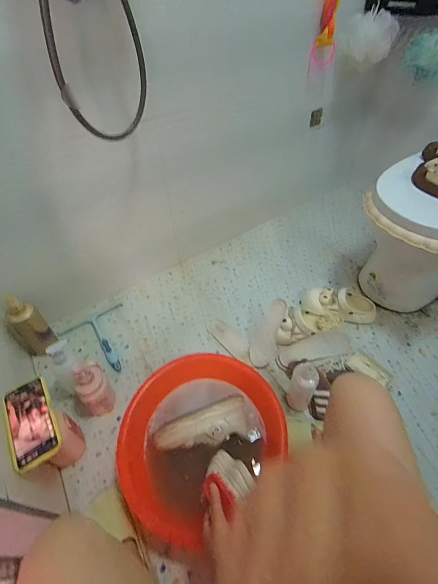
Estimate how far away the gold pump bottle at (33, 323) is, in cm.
86.1
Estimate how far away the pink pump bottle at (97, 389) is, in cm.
76.6
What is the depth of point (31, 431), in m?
0.574
